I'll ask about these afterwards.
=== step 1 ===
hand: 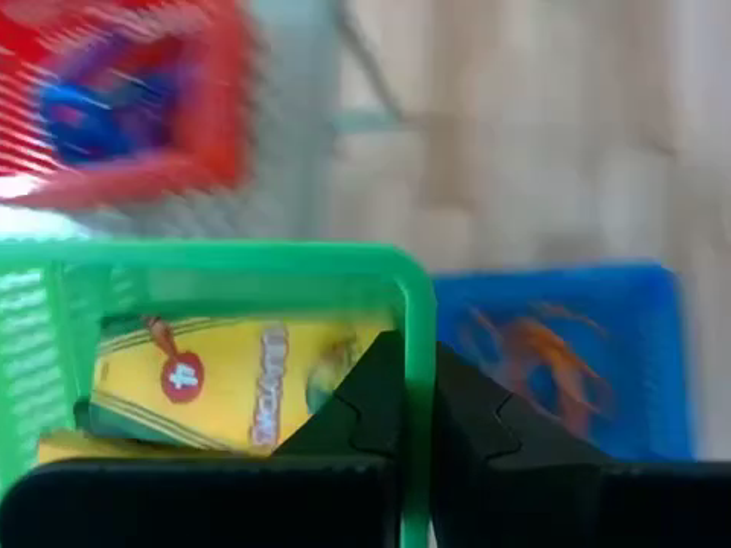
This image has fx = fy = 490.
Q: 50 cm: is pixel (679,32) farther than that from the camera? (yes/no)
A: no
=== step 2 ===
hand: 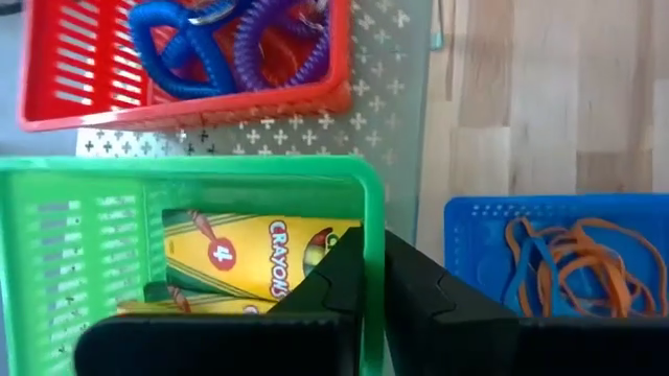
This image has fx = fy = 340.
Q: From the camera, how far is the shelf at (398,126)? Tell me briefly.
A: 14.8 cm or so.
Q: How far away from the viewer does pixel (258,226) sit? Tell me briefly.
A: Somewhere near 12.7 cm.
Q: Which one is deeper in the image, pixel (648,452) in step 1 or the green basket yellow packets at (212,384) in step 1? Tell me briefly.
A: Pixel (648,452) in step 1 is the farther one.
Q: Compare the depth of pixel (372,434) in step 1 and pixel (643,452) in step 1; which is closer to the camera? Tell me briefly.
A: Pixel (372,434) in step 1 is in front.
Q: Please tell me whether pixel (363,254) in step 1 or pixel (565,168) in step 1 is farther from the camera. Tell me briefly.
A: Farther: pixel (565,168) in step 1
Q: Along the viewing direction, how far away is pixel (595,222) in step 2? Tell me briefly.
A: I'd estimate 22.4 cm.
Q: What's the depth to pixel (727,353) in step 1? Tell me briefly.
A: Roughly 27.5 cm.
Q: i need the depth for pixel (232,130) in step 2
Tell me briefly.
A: Roughly 17.7 cm.
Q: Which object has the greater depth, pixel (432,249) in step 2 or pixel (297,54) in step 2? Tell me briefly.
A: It's pixel (432,249) in step 2.
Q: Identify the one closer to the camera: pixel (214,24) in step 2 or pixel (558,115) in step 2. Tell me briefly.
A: pixel (214,24) in step 2
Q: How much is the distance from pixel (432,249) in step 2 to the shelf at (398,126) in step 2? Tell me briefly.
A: About 14.9 cm apart.
